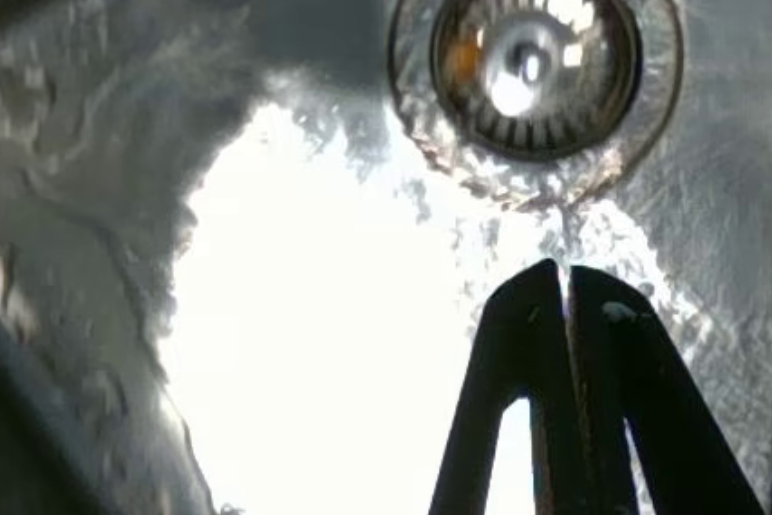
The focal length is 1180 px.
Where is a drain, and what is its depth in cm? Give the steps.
Pixel: (537, 24)
Edge pixels: (391, 55), (678, 55)
Span in pixels = 678 − 391 = 287 px
Real span ≈ 11.1 cm
Distance from the camera = focal length × real span / span in pixels = 1180 × 11.1 / 287 = 45.6 cm
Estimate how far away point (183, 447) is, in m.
0.439
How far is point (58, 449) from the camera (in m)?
0.427
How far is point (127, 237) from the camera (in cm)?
42.2
